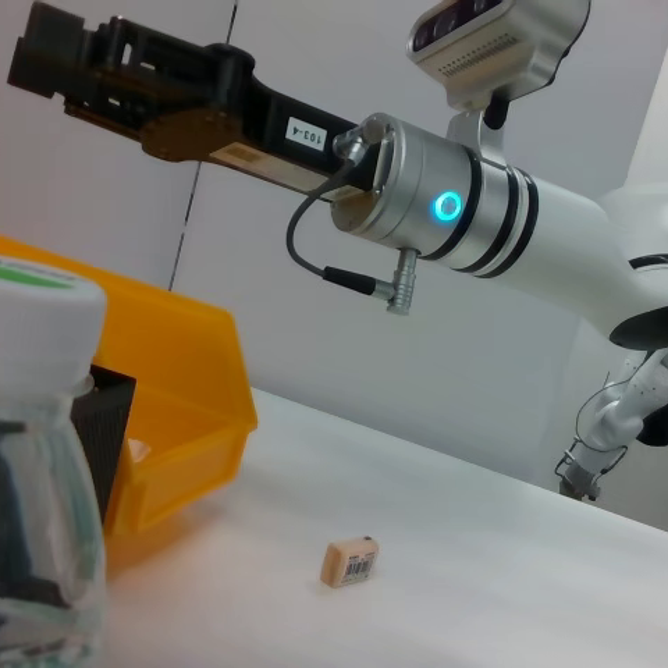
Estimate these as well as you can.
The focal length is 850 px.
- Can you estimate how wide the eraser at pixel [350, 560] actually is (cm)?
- Just about 3.3 centimeters.
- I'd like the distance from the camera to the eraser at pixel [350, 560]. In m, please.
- 0.463 meters from the camera.
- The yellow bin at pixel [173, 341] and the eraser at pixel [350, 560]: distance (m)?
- 0.166 meters or so.
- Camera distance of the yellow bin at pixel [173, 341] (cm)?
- I'd say 50.9 centimeters.
